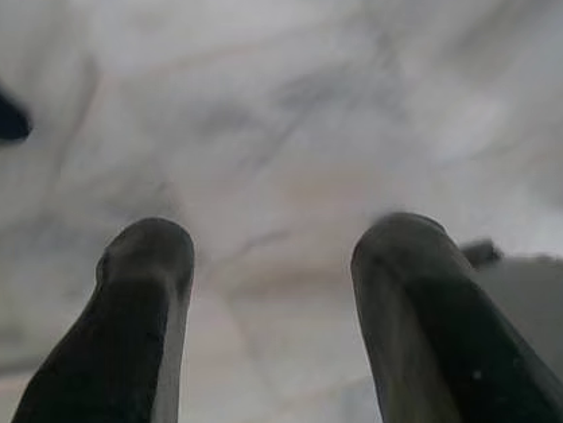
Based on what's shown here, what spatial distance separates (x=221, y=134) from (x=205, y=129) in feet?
0.061

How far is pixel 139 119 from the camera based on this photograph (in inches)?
23.82

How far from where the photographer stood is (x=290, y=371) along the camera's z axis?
24.88 inches

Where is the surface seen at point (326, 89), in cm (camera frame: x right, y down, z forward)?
(4.8, -13.0, 59.4)

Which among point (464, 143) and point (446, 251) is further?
point (464, 143)

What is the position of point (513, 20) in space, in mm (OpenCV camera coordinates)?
(234, -192, 575)

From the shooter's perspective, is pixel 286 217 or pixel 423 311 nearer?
pixel 423 311

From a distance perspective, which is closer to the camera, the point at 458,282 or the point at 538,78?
the point at 458,282

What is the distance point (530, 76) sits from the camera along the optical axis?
1.906ft

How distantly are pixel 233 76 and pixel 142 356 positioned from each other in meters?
0.560

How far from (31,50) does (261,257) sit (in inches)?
13.97

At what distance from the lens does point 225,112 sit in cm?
60.2

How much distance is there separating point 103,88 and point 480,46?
406 millimetres

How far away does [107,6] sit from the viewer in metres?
0.592

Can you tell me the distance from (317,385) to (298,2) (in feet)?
1.406

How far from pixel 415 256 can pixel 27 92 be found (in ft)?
2.059

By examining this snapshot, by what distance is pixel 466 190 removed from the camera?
0.601 meters

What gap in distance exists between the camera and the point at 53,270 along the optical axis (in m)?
0.649

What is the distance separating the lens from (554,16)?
1.878 ft

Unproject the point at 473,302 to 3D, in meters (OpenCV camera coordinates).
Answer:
(0.025, 0.012, 0.073)

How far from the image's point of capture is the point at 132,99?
0.603 m
